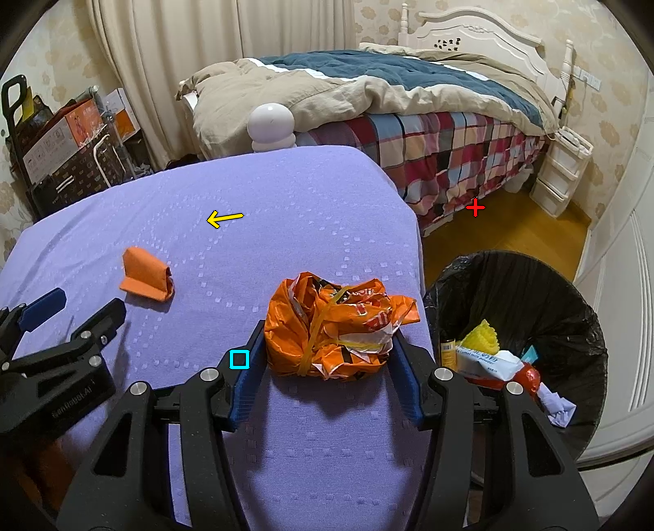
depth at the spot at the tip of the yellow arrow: 190 millimeters
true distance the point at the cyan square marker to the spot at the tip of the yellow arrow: 142 millimeters
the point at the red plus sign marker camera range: 1176 millimeters
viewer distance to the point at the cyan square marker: 85 millimeters
